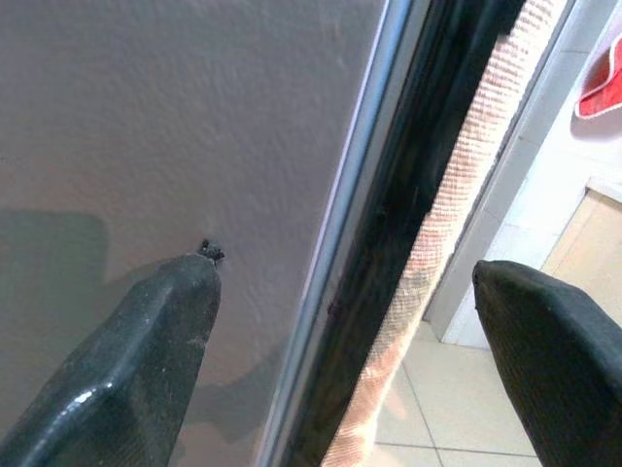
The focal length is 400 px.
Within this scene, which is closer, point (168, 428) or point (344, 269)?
point (168, 428)

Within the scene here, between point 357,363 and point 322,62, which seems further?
point 357,363

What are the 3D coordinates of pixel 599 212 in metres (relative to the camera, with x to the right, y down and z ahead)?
(0.869, -0.064, 1.170)

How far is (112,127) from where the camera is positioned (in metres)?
0.09

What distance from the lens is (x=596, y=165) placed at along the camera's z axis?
1.17 metres

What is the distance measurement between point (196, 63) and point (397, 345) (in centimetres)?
10.2

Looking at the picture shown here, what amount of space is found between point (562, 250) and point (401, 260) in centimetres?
140.5

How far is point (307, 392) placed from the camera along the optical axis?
131 millimetres

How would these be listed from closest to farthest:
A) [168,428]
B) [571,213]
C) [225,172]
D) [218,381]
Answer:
1. [168,428]
2. [225,172]
3. [218,381]
4. [571,213]

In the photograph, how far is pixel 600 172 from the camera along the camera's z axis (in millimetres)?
1185

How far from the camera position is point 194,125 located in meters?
0.09

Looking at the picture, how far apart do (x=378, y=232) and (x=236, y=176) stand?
1.61 inches

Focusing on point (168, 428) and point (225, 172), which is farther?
point (225, 172)

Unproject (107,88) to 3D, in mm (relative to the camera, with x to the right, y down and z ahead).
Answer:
(-47, -34, 90)

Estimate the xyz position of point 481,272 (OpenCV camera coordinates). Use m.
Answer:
(0.042, 0.010, 0.097)

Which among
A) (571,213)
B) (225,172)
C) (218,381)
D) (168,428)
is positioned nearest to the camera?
(168,428)

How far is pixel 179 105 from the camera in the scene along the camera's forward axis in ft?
0.30

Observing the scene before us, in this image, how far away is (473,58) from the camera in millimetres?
86

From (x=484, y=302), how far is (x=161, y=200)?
85 mm

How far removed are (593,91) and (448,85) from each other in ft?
4.14

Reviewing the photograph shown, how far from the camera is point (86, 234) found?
10.6 centimetres

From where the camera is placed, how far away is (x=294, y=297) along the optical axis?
0.12 meters
